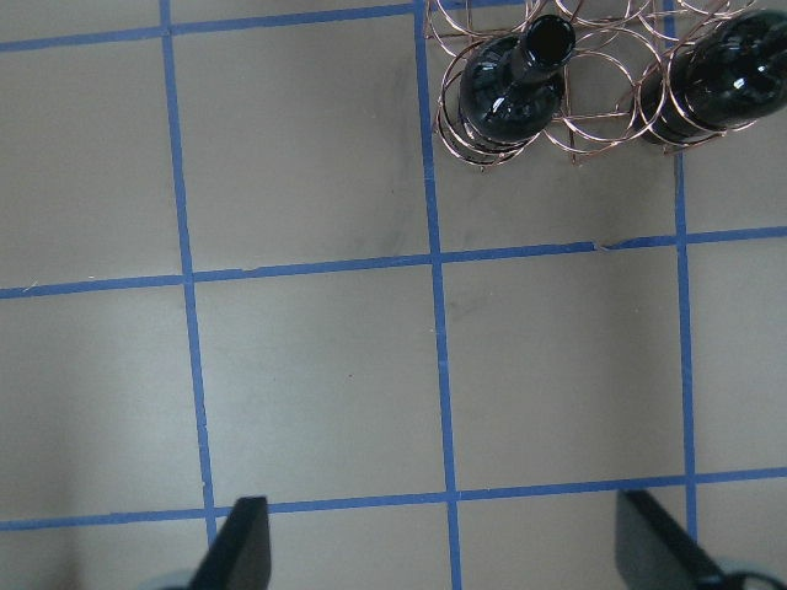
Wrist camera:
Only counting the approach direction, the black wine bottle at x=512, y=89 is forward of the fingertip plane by 0.21m.
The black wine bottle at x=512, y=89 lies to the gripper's right.
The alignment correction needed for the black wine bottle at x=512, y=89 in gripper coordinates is 0.06m right and 0.17m up.
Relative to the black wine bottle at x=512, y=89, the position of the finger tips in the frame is lower.
